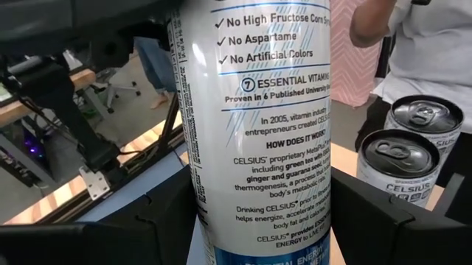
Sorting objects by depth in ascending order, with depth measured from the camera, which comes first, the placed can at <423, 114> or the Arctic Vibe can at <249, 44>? the Arctic Vibe can
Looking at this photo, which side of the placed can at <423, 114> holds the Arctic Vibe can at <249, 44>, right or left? left
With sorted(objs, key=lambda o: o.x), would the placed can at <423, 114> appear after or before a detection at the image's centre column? after
